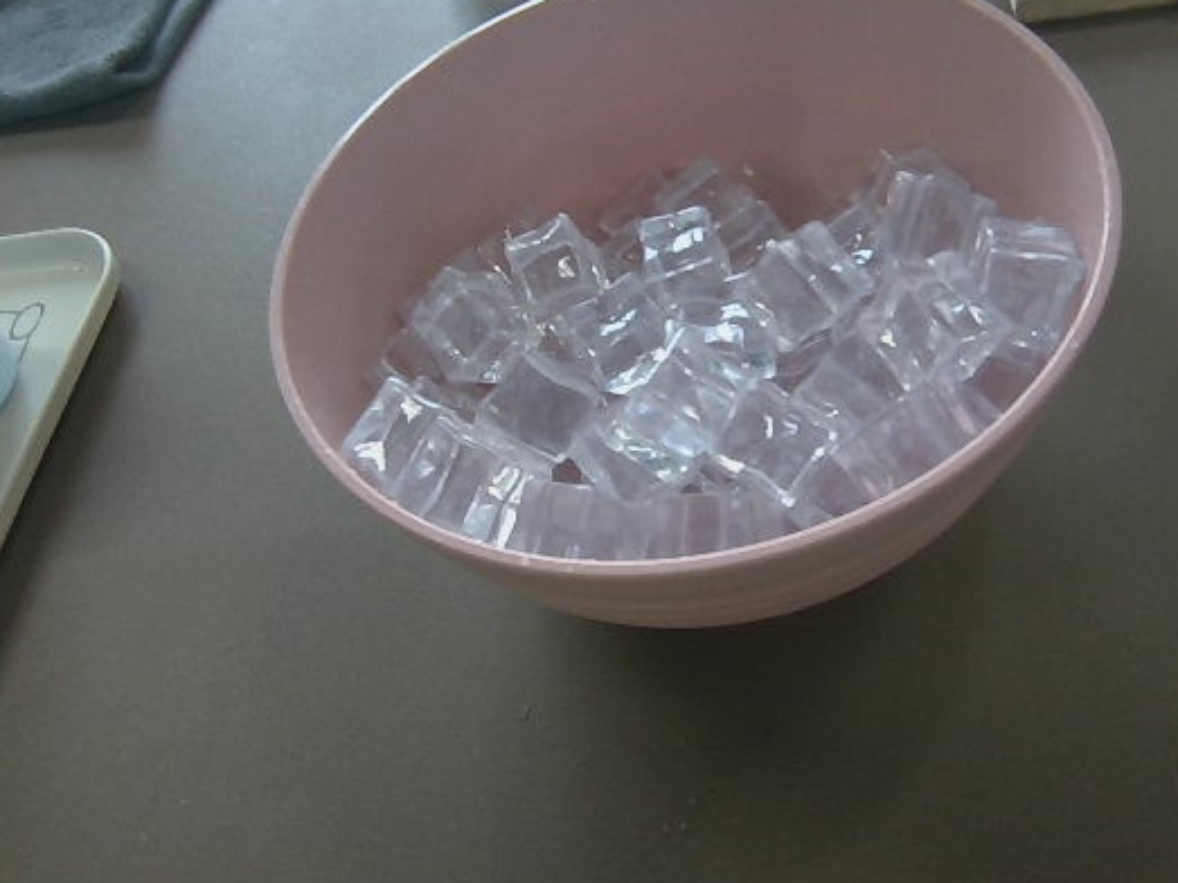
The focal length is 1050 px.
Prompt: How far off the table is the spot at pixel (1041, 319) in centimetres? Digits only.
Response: 8.0

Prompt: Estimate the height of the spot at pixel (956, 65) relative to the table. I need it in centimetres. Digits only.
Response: 8.5

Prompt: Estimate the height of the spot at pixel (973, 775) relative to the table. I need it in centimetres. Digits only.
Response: 0.0

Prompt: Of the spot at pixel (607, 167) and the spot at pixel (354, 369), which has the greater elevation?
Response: spot at pixel (354, 369)

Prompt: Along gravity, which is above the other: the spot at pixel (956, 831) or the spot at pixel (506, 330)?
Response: spot at pixel (506, 330)

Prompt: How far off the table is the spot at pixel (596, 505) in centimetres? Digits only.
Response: 8.1

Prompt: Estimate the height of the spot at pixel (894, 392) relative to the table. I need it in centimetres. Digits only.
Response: 7.3

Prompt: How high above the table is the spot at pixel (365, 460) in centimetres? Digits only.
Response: 9.0

